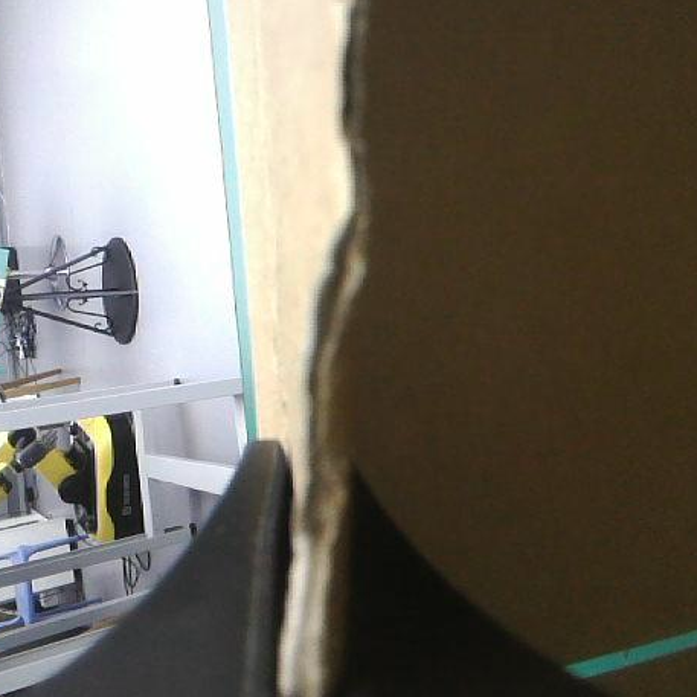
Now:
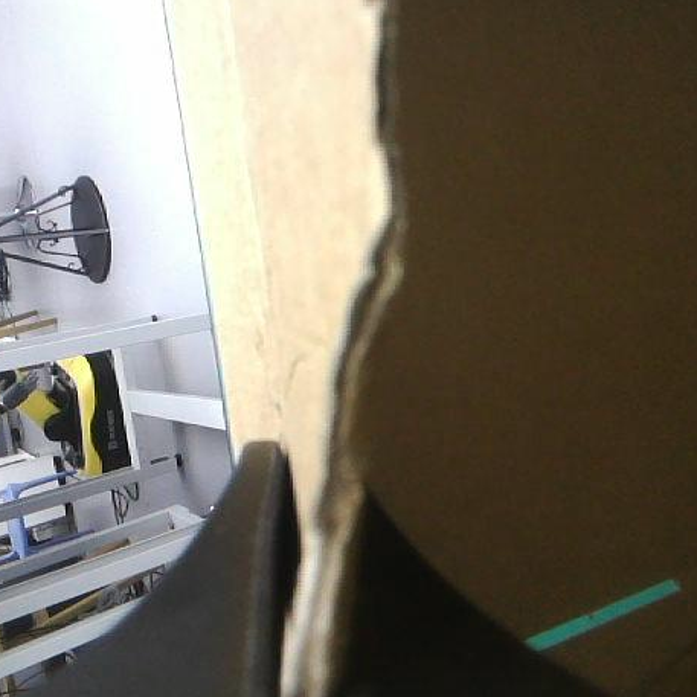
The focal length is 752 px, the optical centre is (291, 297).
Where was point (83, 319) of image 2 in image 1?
[105, 380]
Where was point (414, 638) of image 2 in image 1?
on the gripper
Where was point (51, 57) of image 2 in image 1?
[93, 123]
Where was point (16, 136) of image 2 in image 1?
[53, 197]
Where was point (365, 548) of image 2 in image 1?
on the gripper
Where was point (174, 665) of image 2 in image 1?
on the gripper
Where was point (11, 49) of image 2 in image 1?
[55, 114]
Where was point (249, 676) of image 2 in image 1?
on the gripper
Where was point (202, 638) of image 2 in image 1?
on the gripper
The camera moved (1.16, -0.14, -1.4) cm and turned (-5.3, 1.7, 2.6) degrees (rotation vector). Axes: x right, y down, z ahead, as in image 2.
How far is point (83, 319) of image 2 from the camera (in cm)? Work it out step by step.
In image 1: (105, 380)
Lens distortion: small
With the camera's turn undone = (105, 380) rotated by (5.3, -1.7, -2.6) degrees = (85, 319)
Parallax in x = 85 - 83 = 2 px, too small to triangulate
Depth by eye ~ 317.8 cm
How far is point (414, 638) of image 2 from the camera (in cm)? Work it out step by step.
In image 1: it moves with the camera, so can't triangulate
Depth by eye ~ 6.7 cm
